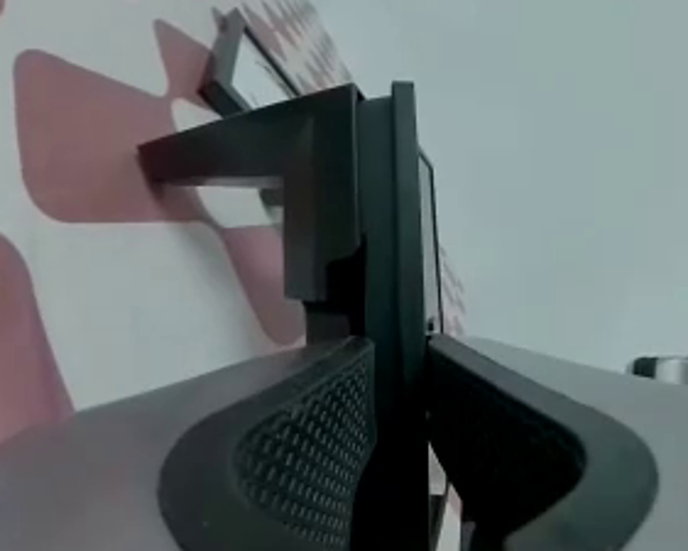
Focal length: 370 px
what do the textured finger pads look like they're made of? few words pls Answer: Black rubber, by the look of it
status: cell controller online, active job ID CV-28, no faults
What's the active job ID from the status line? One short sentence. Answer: The active job ID is CV-28.
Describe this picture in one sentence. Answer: Two grey gripper fingers with dark textured pads are clamped on a black angular object, with a red-and-white patterned surface on the left and a plain pale grey area on the right.
How far back from the lens is the point at [397, 64]? Give it in centimetres. Answer: 92.8
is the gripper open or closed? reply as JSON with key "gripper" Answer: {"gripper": "closed"}
